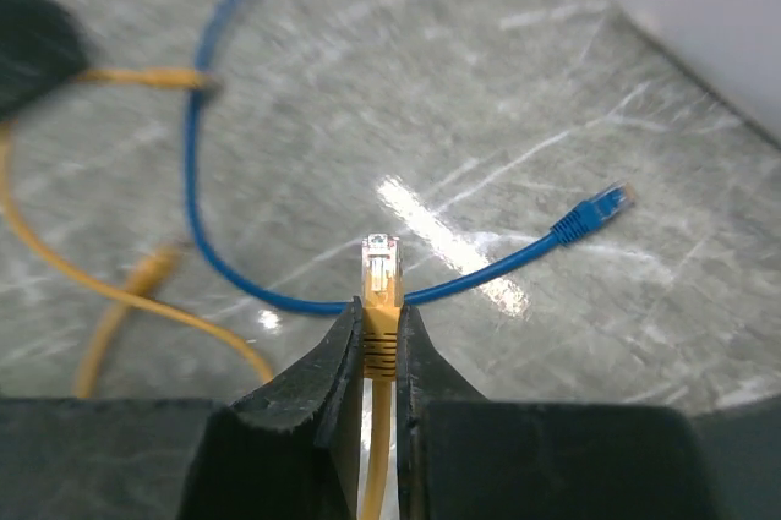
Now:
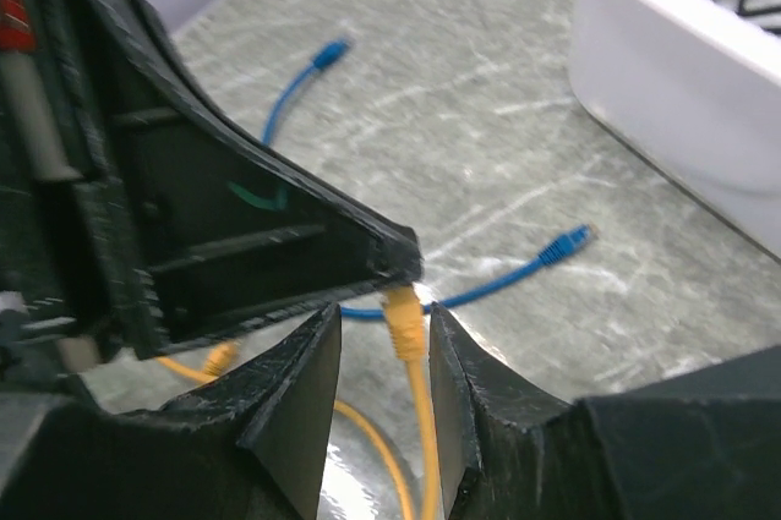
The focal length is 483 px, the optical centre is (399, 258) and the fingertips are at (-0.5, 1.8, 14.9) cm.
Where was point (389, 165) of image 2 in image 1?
[357, 104]
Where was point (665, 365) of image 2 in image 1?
[721, 388]
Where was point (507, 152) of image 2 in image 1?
[514, 82]
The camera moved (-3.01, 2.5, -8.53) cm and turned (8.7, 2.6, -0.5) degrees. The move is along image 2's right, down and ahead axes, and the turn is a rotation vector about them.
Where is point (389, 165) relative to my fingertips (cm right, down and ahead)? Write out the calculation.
Same point in image 1: (357, 104)
Lens distortion: small
Without the rotation = (357, 104) rotated by (-8.7, -2.6, 0.5) degrees = (338, 181)
Disparity in x = 338 − 389 = -51 px
Pixels from centre = 338 − 399 = -61 px
Depth = (focal length × move right − pixels from centre × move ahead) ÷ disparity = (483 × (-3.01) − (-61) × (-8.53)) ÷ (-51) = (-1453.83 − 520.33) ÷ (-51) = -1974.16 ÷ (-51) = 38.7 cm
Right of the camera = (x − centre x) × depth ÷ focal length = (389 − 399) × 38.7 ÷ 483 = -0.8 cm
Down from the camera = (y − centre y) × depth ÷ focal length = (165 − 258) × 38.7 ÷ 483 = -7.5 cm
Offset = (right, down, depth) − fingertips = (-0.8, -7.5, 38.7) − (-0.5, 1.8, 14.9) = (-0.3, -9.3, 23.8) cm
If I closed now, would that point be between the fingertips? no
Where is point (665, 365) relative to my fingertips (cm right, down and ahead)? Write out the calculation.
Same point in image 1: (721, 388)
Lens distortion: small
Without the rotation = (721, 388) rotated by (-8.7, -2.6, 0.5) degrees = (705, 468)
Disparity in y = 468 − 365 = 103 px
Pixels from centre = 468 − 258 = 210 px
Depth = (focal length × move down − pixels from centre × move ahead) ÷ disparity = (483 × 2.5 − 210 × (-8.53)) ÷ 103 = (1207.5 − (-1791.3)) ÷ 103 = 2998.8 ÷ 103 = 29.1 cm
Right of the camera ≈ 16.2 cm
Down from the camera ≈ 6.5 cm
Offset = (right, down, depth) − fingertips = (16.2, 6.5, 29.1) − (-0.5, 1.8, 14.9) = (16.7, 4.7, 14.2) cm
If I closed now, would that point be between the fingertips? no
